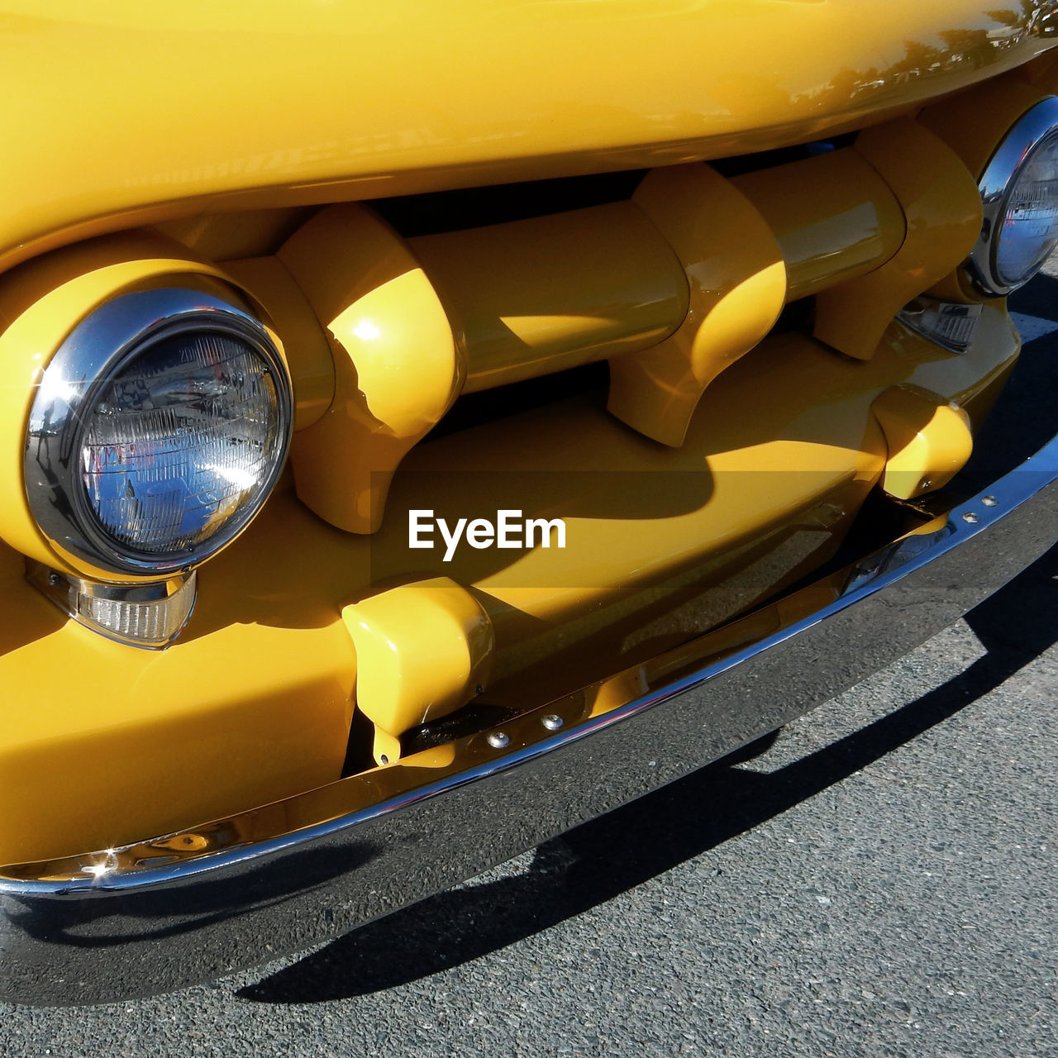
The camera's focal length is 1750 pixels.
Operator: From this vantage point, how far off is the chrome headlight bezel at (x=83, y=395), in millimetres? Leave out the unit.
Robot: 1063
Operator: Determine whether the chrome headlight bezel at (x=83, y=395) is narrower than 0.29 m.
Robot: yes
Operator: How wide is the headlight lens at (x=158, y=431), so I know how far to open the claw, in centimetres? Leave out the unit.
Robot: 18.5
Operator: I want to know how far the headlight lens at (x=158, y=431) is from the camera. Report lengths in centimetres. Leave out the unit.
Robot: 110.6
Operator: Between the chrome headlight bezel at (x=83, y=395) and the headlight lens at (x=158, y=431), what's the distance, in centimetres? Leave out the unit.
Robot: 6.0
